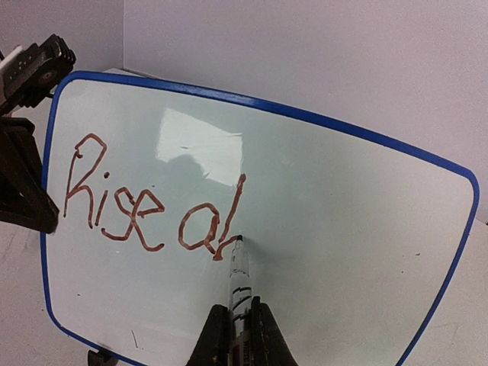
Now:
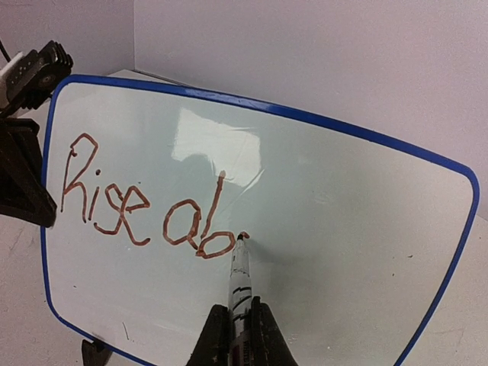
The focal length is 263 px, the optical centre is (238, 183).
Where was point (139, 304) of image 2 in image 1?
[151, 311]
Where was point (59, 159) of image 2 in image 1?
[62, 161]
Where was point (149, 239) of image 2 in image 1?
[162, 244]
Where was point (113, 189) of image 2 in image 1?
[123, 193]
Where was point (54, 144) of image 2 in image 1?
[56, 145]
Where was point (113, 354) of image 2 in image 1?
[120, 362]
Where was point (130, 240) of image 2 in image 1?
[141, 246]
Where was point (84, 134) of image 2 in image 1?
[91, 134]
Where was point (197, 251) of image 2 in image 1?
[214, 255]
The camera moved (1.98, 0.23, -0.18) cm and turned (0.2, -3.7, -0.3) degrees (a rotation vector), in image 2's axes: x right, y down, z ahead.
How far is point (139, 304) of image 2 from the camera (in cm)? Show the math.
Same point in image 1: (151, 311)
Lens distortion: too large to triangulate
Depth by eye ~ 16.3 cm
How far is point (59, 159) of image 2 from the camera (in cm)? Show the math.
Same point in image 1: (62, 161)
Lens distortion: too large to triangulate
Depth by eye ~ 15.6 cm
